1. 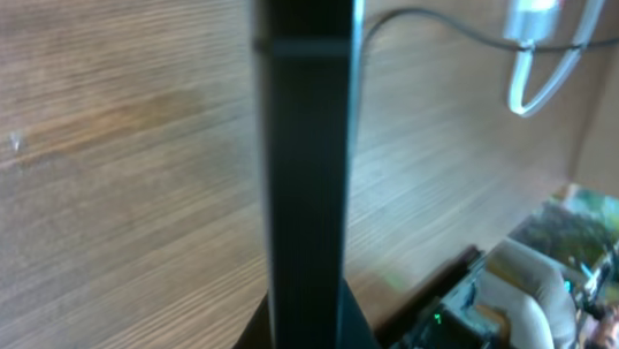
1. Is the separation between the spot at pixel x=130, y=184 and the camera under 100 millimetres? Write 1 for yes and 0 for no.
0
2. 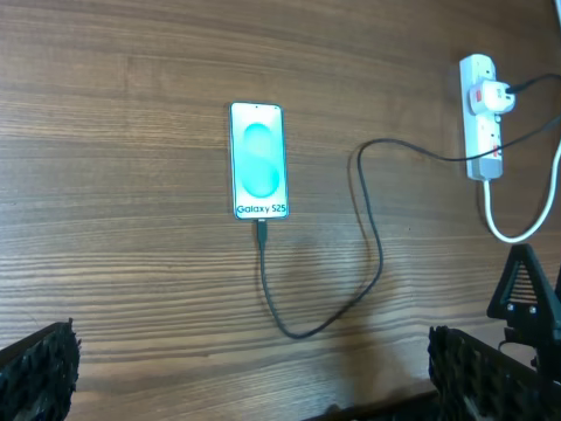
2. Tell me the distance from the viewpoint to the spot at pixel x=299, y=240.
494 millimetres
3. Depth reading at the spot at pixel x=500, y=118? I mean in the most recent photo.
686 millimetres
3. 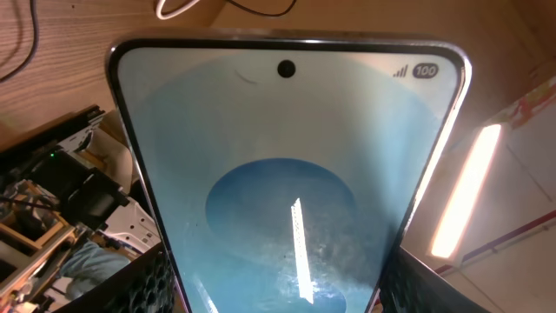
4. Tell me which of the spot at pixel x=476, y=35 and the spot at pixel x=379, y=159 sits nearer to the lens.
the spot at pixel x=379, y=159
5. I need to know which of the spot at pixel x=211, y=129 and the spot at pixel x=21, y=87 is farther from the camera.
the spot at pixel x=21, y=87
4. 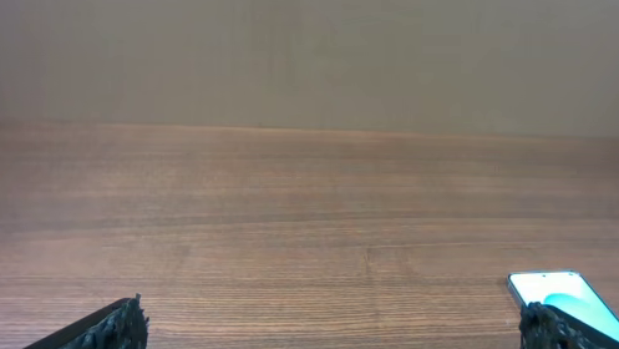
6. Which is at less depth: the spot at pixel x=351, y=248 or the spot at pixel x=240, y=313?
the spot at pixel x=240, y=313
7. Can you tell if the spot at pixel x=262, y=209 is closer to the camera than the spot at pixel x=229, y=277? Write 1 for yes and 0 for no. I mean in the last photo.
0
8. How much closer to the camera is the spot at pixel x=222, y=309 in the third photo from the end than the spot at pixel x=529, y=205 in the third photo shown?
1587 millimetres
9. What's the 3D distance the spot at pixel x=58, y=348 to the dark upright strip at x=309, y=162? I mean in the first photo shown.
239 millimetres
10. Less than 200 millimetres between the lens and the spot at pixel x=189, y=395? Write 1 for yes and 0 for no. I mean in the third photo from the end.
0
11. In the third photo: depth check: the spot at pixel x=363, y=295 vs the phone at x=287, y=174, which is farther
the spot at pixel x=363, y=295
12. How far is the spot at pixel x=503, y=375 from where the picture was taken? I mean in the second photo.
74 millimetres
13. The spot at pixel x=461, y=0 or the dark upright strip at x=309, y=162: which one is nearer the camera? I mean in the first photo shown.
the dark upright strip at x=309, y=162
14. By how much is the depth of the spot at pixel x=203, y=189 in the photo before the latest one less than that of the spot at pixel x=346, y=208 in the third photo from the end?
457 millimetres
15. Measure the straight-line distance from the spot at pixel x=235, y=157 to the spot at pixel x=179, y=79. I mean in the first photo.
61 millimetres
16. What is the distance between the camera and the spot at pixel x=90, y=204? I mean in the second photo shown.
392 millimetres
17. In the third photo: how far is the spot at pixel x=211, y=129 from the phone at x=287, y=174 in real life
21 millimetres
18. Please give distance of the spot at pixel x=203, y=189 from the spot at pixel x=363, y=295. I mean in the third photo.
63 millimetres
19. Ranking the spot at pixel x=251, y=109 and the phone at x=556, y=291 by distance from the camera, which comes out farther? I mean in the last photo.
the spot at pixel x=251, y=109
